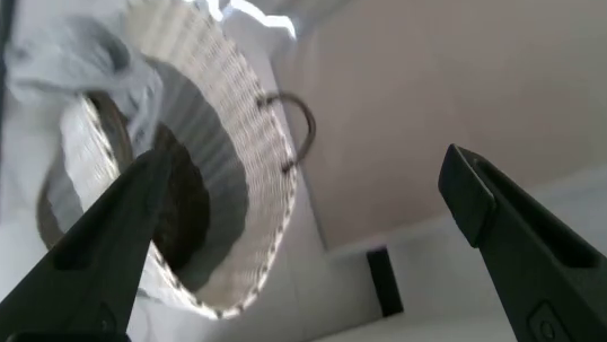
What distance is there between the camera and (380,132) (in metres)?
1.167

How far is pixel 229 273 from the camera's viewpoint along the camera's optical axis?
2.037ft

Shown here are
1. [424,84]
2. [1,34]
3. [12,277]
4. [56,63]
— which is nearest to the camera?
[56,63]

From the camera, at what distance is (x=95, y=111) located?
0.424 metres

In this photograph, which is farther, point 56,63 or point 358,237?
point 358,237

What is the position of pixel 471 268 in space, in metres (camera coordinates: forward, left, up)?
(1.093, -0.481, -0.279)

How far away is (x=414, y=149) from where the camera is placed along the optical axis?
1.090 metres

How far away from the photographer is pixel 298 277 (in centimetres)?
116.5

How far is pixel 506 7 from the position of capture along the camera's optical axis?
0.963 m

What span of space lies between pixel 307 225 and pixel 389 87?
1.728ft

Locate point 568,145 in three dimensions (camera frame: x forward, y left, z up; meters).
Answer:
(0.863, -0.595, 0.059)

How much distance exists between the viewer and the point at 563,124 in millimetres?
869

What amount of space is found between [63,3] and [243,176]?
29.53 inches

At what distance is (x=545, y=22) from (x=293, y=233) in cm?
88.5

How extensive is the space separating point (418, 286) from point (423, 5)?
34.45 inches

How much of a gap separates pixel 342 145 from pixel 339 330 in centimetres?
60.2

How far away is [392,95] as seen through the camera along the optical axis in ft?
3.774

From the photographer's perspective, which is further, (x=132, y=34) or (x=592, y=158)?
(x=592, y=158)

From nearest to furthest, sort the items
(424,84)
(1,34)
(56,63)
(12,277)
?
1. (56,63)
2. (1,34)
3. (12,277)
4. (424,84)

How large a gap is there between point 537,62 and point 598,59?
11.1 centimetres

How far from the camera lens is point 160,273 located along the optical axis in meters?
0.444

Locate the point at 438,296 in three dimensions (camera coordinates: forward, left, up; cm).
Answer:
(116.8, -41.5, -38.7)

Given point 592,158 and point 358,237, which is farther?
point 358,237
